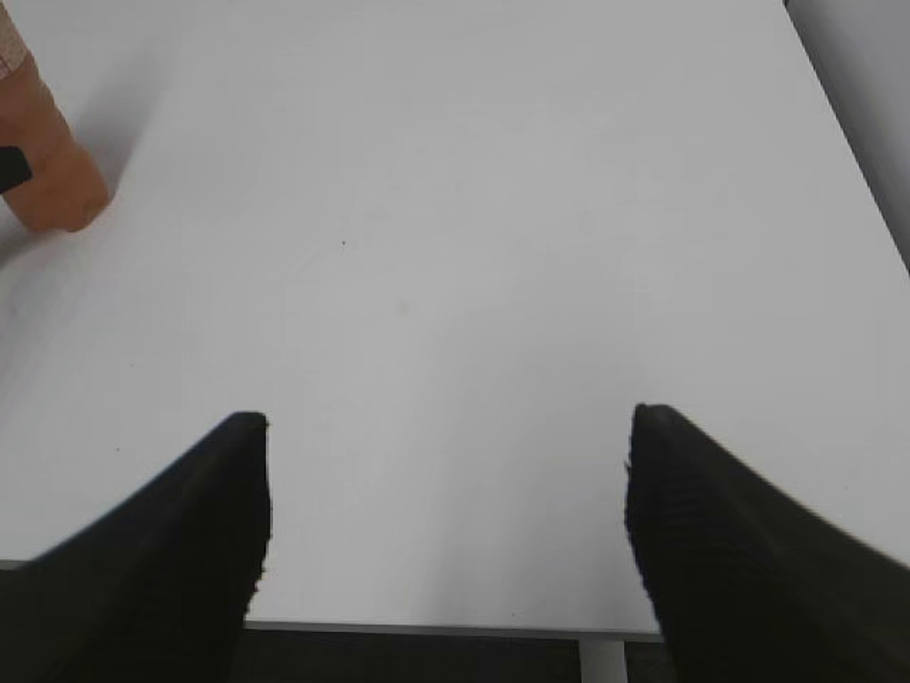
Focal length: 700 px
If this photo were printed on thin paper and viewed from the back against a light, which side would the bottle at [51, 184] be on, right or left? Answer: Right.
If a spotlight crossed the photo starting at the right edge, would it light the bottle at [51, 184] before or after lighting the centre? Answer: After.
